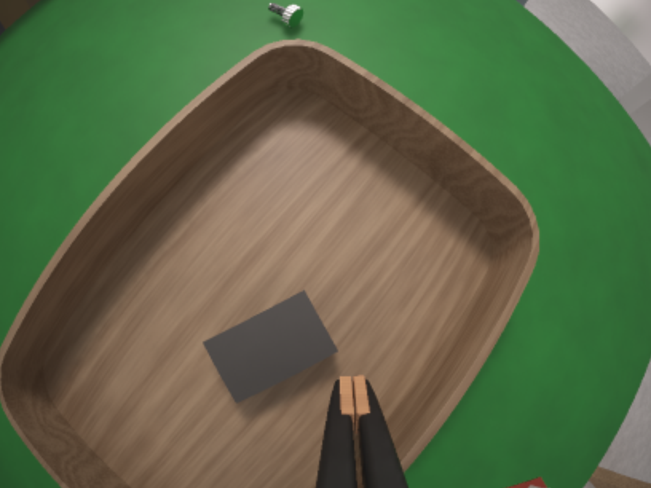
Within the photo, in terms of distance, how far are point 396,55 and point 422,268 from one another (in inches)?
6.79

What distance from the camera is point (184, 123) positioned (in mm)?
147

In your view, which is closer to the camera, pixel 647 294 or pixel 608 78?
pixel 647 294

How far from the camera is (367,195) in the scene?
18.8 centimetres

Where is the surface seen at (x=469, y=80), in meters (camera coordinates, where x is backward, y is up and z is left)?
(-0.224, 0.137, -0.122)

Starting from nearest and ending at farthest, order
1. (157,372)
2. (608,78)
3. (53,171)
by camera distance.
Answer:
(157,372)
(53,171)
(608,78)

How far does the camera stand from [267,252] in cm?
17.5

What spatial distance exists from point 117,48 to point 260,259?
237 millimetres

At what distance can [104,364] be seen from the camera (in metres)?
0.150

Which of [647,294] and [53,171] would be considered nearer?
[53,171]

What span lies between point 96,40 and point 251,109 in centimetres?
20.1

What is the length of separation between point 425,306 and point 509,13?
1.188 feet

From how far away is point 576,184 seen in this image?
8.43 inches

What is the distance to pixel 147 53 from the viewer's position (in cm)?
20.3

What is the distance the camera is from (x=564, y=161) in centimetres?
21.7

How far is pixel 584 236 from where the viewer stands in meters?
0.203

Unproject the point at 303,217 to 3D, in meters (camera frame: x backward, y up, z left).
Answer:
(-0.181, 0.015, 0.012)
